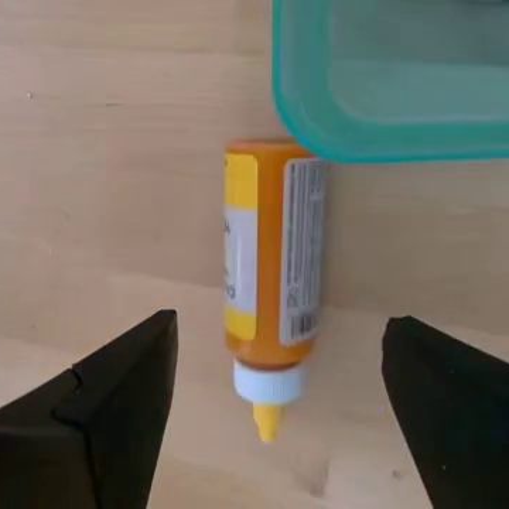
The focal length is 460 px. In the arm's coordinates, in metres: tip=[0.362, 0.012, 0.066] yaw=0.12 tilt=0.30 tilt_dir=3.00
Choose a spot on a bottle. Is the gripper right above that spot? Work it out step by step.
Bottle: pixel (270, 269)
Where the gripper would land: (314, 264)
Gap right in the picture ≈ -0.013 m
Gap up in the picture ≈ 0.001 m
Picture right, in the arm's axes = (cos(yaw), sin(yaw)) = (cos(0.12), sin(0.12)) = (0.993, 0.120)
Picture up, in the arm's axes = (-sin(yaw), cos(yaw)) = (-0.120, 0.993)
Move = gap right × picture right + gap up × picture up = -0.013 × (0.993, 0.120) + 0.001 × (-0.120, 0.993) = (-0.013, -0.001) m
New position = tip + move = (0.362, 0.012) + (-0.013, -0.001) = (0.349, 0.011) m
Distance to move = √((-0.013)² + (-0.001)²) = 0.013 m
Lined up (within 0.02 m)? 0.013 < 0.02, so yes
